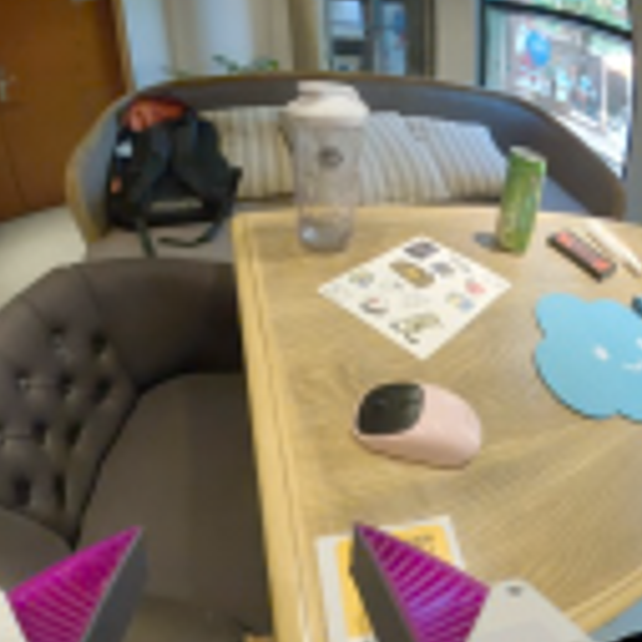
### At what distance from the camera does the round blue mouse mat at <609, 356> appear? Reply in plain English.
Somewhere near 44.0 cm.

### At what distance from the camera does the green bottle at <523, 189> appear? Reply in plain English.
Somewhere near 55.7 cm.

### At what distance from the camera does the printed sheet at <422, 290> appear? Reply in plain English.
Somewhere near 51.5 cm.

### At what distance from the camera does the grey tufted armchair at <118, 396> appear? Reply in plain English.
Somewhere near 66.8 cm.

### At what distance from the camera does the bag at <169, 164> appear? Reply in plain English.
Somewhere near 119.0 cm.

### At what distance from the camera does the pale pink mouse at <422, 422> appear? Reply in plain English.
Somewhere near 32.1 cm.

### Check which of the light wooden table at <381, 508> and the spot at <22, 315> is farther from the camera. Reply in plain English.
The spot at <22, 315> is further away.

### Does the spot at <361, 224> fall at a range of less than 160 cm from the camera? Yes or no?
Yes

